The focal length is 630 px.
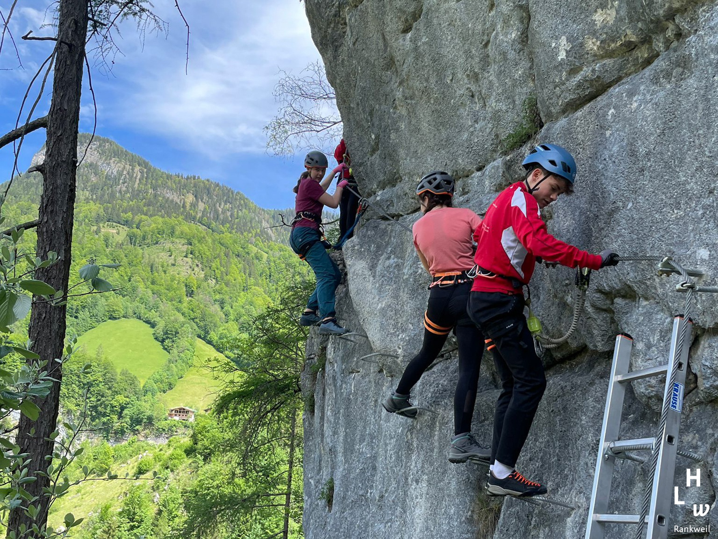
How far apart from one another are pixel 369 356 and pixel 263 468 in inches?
520

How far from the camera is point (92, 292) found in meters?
3.28

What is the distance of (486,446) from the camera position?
5352 mm

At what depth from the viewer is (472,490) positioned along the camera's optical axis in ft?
17.8

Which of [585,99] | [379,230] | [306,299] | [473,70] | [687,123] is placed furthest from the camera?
[306,299]

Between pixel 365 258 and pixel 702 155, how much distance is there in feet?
15.2

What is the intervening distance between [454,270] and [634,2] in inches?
93.5

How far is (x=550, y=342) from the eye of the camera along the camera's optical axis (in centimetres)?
497

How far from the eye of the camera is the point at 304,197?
791 centimetres

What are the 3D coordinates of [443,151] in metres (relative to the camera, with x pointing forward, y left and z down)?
(7.00, -0.95, -1.32)

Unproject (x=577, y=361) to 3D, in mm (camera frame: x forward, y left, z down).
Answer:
(5168, -1798, 760)

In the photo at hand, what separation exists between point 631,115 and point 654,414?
2081 mm

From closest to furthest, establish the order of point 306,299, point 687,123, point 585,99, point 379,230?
point 687,123 → point 585,99 → point 379,230 → point 306,299

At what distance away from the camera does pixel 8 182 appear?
4.97m

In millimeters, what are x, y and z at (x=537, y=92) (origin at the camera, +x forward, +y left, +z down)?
(5531, -1578, -1559)

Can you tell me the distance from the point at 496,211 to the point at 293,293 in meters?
11.1

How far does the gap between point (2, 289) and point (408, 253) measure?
5.40m

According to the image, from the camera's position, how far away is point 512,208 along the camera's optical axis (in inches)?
170

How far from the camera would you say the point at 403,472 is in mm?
6426

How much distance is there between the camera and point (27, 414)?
9.14 feet

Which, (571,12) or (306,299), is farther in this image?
(306,299)

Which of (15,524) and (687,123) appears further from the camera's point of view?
(15,524)

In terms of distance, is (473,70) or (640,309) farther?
(473,70)
